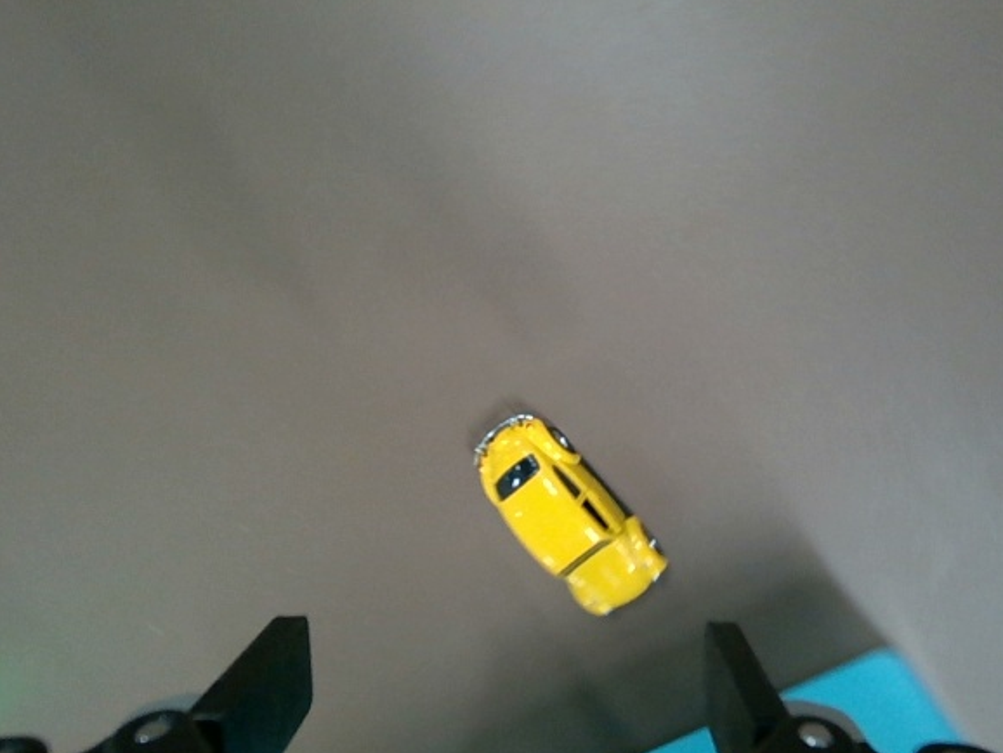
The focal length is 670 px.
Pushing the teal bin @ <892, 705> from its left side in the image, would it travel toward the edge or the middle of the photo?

the edge

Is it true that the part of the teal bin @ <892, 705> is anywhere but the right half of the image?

no

